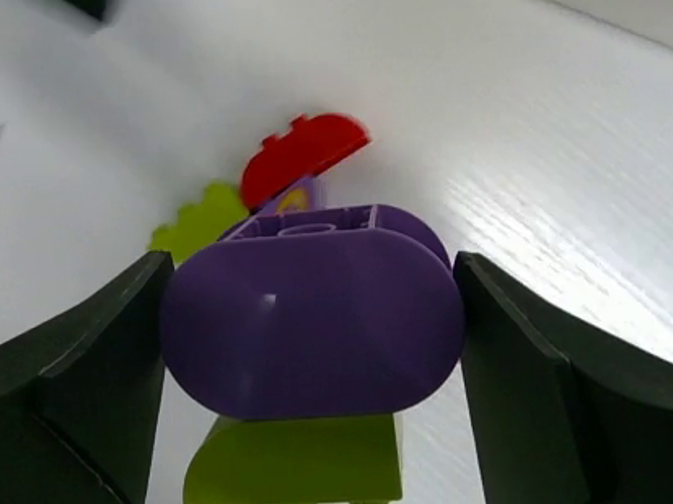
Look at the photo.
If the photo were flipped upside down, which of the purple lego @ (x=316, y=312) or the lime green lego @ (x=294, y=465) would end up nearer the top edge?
the lime green lego
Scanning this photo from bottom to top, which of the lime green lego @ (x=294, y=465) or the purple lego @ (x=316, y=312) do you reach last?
the purple lego
